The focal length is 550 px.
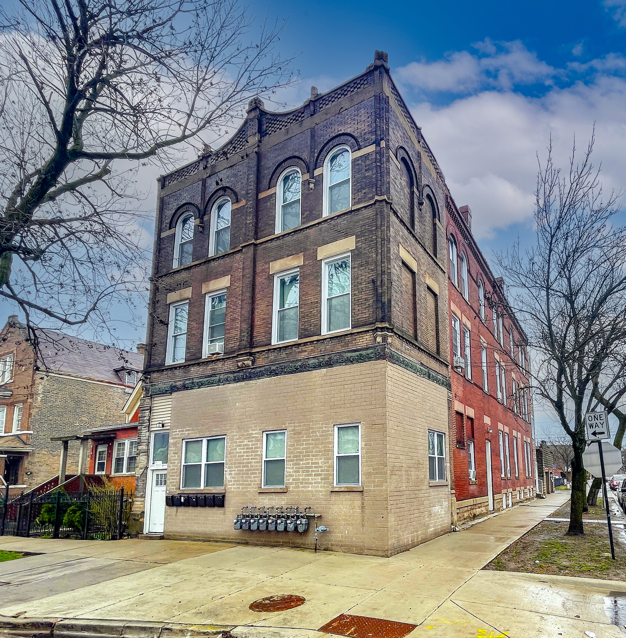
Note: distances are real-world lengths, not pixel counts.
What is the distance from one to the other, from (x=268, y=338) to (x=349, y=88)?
740 centimetres

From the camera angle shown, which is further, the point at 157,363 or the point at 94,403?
the point at 94,403

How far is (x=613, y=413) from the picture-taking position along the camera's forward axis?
25625 millimetres

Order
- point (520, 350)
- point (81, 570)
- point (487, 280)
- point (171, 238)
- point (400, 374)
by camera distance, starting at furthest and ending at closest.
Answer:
point (520, 350) > point (487, 280) > point (171, 238) > point (400, 374) > point (81, 570)

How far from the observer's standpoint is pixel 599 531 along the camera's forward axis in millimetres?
15312

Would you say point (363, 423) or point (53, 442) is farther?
point (53, 442)

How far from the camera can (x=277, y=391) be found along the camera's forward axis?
1462 cm

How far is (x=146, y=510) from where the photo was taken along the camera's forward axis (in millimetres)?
16781

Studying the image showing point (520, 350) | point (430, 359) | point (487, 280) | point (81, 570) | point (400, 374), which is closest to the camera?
point (81, 570)

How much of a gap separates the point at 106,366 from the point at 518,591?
35.4 meters

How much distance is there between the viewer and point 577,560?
1084cm

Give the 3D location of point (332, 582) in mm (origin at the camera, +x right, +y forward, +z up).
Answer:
(327, 9375, -4489)

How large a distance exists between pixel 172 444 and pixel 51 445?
70.3ft

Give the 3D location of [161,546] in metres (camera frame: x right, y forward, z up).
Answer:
(-3.91, 14.20, -5.89)

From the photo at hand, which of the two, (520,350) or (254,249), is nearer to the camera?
(254,249)

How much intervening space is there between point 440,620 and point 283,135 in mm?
13851

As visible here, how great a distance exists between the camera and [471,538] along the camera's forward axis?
47.2 ft

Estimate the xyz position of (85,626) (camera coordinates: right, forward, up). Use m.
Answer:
(-3.06, 7.41, -4.15)

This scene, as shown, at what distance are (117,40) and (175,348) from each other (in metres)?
11.1

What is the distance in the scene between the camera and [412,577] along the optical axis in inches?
380

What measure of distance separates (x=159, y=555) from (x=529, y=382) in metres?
19.3

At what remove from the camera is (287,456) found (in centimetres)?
1390

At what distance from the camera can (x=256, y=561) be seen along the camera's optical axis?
37.7ft
